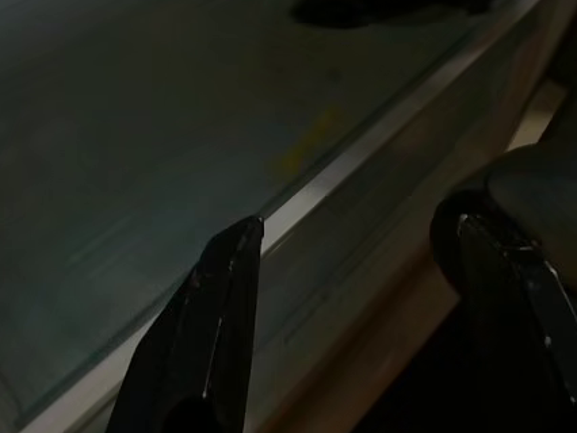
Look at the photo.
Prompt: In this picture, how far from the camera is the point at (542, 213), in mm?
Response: 271 millimeters

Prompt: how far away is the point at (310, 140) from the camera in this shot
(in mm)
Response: 356 millimeters

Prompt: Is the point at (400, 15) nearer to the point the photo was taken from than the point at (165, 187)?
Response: yes

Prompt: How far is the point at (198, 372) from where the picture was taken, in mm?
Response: 72 millimeters

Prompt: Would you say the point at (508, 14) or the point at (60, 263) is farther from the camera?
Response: the point at (508, 14)

